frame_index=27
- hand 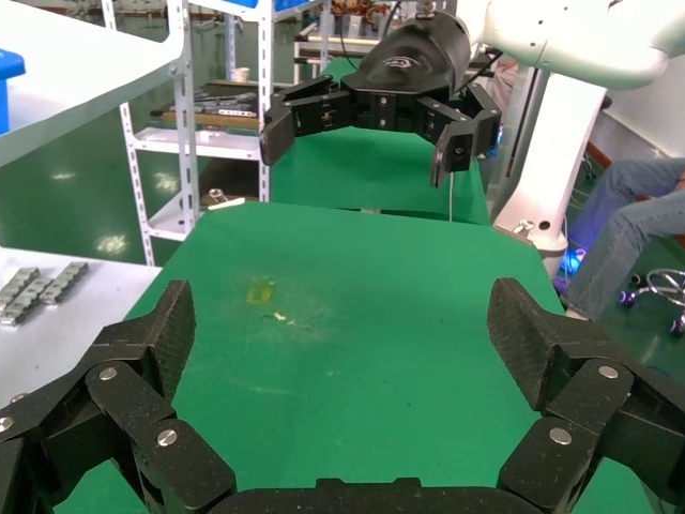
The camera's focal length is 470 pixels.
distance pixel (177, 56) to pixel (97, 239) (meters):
1.8
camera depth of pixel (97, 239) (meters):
2.2
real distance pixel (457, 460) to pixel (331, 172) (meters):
1.3
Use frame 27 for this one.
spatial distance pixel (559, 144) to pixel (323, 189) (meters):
0.9
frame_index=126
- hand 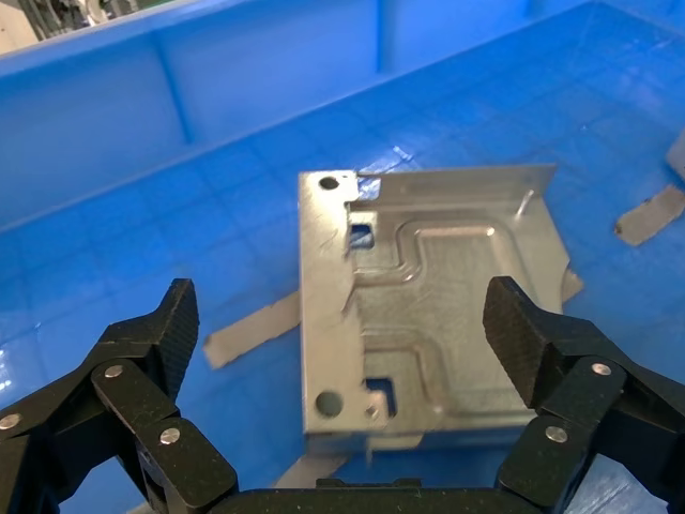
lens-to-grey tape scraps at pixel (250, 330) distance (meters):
0.3
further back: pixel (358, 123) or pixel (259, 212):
pixel (358, 123)
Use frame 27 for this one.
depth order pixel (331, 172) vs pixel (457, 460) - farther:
pixel (331, 172)
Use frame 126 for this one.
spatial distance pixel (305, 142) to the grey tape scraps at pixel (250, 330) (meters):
0.2
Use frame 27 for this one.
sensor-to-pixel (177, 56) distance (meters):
0.7
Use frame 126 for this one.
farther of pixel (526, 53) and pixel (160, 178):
pixel (526, 53)
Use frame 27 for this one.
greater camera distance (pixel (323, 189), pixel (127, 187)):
pixel (127, 187)
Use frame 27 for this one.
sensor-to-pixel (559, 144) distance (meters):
1.9
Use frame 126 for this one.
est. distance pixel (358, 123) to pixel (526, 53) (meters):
0.2
